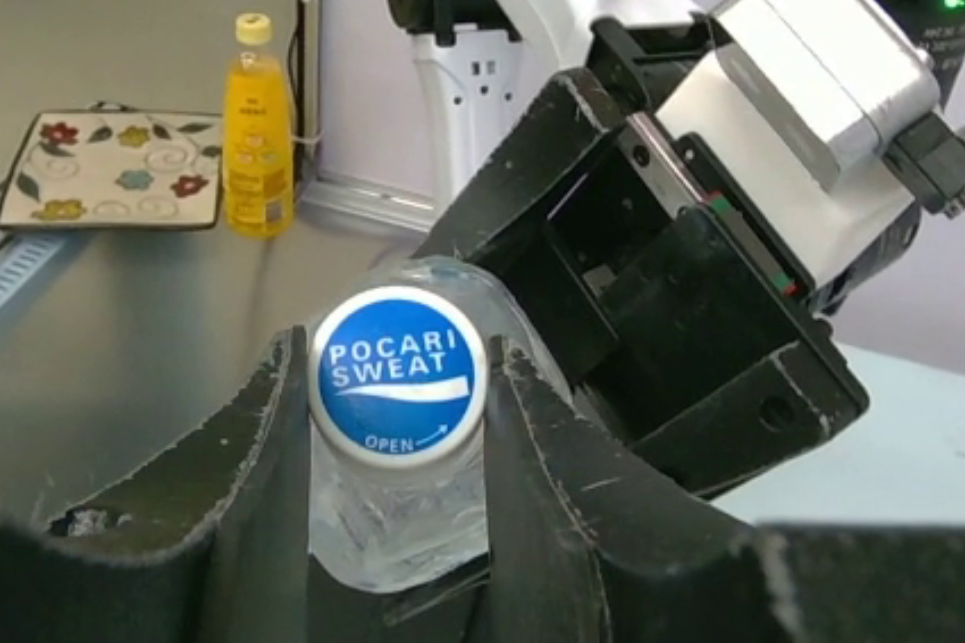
Operator: Suppose a cable pulls the small slim bottle near x=257, y=171 and the cap near x=398, y=360 toward the lens at the same speed. Does the cap near x=398, y=360 arrive first?
Robot: yes
Operator: Which of the small slim bottle near x=257, y=171 or the cap near x=398, y=360 would a ball rolled straight from the camera at constant speed take longer to hit, if aimed at each in turn?
Robot: the small slim bottle
